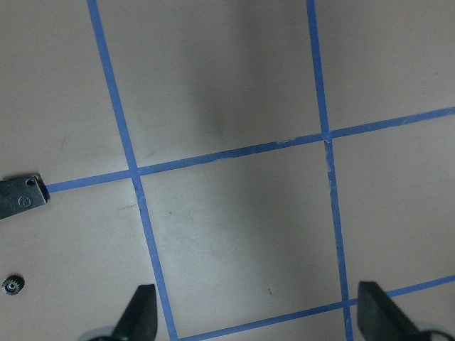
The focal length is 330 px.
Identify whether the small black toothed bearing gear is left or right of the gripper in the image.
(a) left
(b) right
(a)
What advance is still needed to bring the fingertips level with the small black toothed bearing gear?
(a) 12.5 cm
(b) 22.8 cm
(b)
